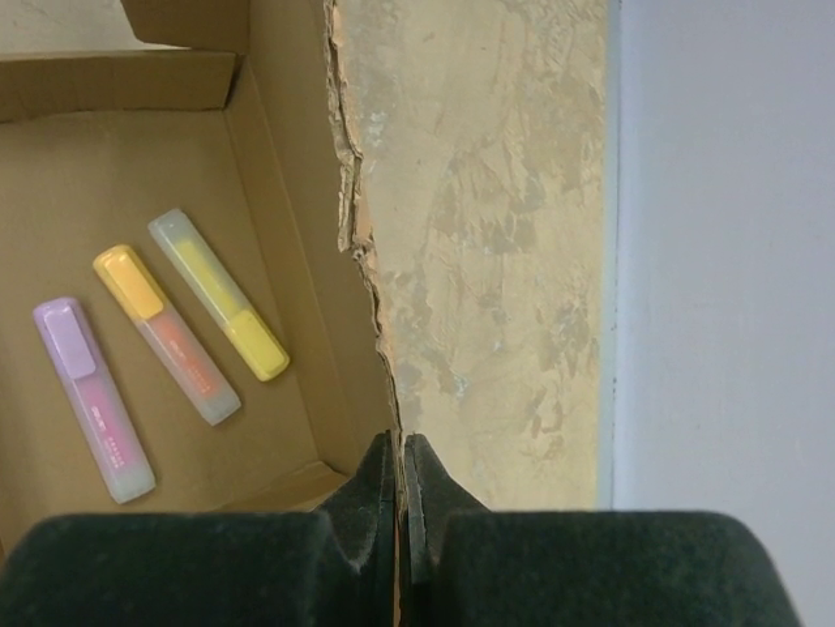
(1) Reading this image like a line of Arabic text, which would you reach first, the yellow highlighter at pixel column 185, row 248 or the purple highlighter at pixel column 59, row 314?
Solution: The yellow highlighter
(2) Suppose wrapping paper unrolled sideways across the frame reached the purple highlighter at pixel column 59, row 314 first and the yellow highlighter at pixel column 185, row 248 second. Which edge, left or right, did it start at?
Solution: Left
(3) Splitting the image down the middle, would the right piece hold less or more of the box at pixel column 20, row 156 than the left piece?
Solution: Less
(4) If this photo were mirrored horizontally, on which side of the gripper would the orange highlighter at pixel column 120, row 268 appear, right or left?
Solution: Right
